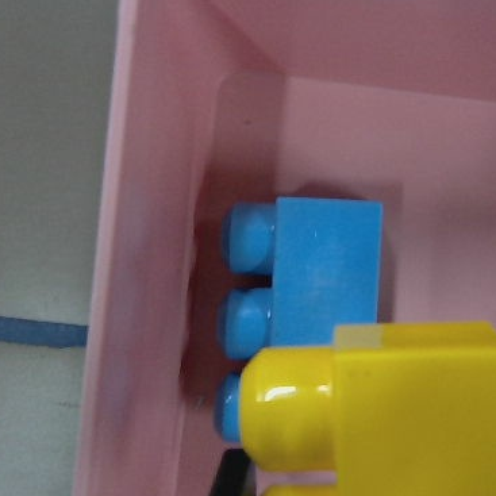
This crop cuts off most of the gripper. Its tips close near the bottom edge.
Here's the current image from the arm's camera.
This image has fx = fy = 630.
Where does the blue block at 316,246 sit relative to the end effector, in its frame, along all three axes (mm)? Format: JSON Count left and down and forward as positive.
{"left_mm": 19, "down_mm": -51, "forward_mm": 74}

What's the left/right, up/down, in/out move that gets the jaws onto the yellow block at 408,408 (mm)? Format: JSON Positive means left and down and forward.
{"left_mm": -3, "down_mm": -29, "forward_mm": -32}

